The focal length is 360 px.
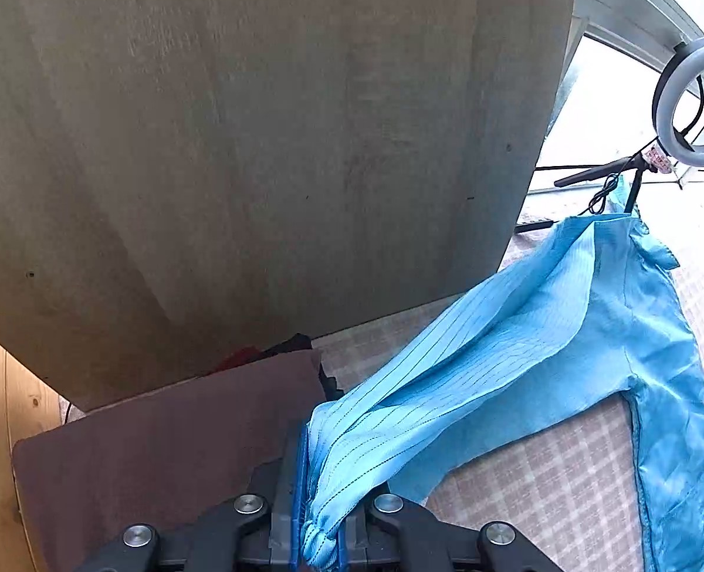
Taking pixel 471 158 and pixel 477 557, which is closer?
pixel 477 557

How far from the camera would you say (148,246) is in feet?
0.711

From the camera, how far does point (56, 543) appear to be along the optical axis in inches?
4.79

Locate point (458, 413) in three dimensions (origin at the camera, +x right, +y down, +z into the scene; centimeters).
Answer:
(3.5, 4.0, 10.8)

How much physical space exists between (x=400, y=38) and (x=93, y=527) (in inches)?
13.77

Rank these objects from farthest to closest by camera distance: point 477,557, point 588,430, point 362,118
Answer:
point 588,430 > point 362,118 > point 477,557

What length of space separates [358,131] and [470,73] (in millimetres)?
97

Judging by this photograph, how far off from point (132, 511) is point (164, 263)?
0.554 feet

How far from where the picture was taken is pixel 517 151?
0.961ft

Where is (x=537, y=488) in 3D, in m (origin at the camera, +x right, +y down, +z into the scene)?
(0.219, 0.221, 0.323)

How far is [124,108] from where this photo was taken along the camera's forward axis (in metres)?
0.148

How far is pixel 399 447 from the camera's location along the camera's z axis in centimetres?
9.4

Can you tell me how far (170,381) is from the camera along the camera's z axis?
0.330 m

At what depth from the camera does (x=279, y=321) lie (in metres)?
0.337

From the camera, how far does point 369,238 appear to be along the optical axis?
306mm

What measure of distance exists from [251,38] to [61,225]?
0.160m

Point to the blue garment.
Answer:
[548,362]

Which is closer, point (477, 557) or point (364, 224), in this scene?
point (477, 557)
